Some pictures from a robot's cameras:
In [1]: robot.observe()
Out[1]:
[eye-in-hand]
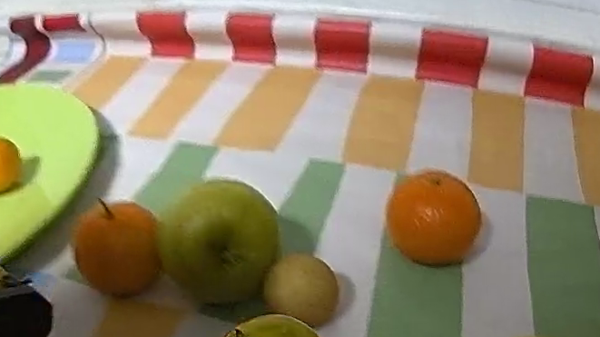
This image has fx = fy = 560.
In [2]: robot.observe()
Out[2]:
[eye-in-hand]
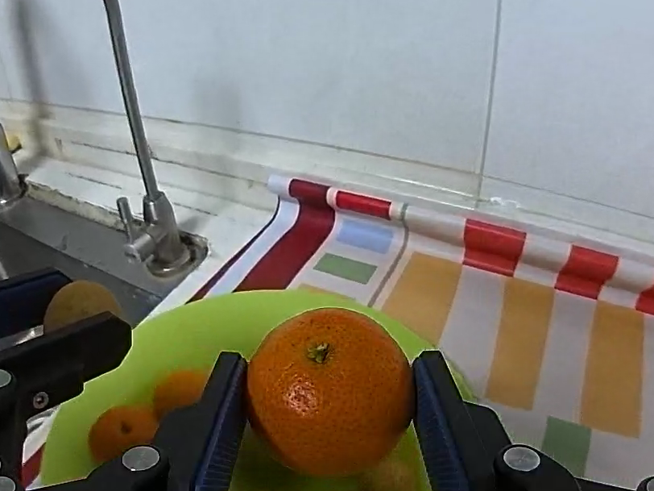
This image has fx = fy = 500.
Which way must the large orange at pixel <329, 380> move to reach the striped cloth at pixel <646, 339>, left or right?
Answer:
right
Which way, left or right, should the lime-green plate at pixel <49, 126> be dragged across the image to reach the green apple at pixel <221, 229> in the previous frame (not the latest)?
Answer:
right
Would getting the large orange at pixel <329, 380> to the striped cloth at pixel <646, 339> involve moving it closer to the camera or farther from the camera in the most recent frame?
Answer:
farther
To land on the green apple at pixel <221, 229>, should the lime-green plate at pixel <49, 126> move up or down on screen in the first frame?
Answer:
down
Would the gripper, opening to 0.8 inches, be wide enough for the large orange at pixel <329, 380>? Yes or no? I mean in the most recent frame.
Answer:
no
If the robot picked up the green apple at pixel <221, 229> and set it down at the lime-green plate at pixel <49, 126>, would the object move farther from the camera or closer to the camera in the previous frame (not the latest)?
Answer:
farther
